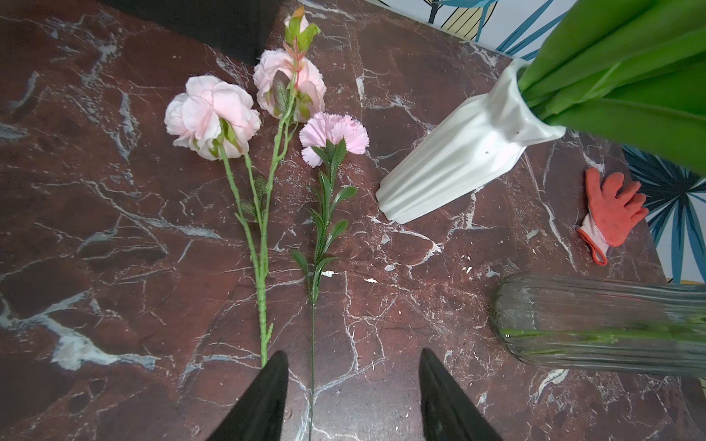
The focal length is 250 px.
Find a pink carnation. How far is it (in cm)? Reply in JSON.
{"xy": [334, 127], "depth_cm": 24.4}
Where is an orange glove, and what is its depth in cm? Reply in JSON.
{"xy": [616, 213], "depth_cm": 46.8}
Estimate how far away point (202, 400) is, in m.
0.204
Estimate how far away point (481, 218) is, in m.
0.362
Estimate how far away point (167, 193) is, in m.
0.232
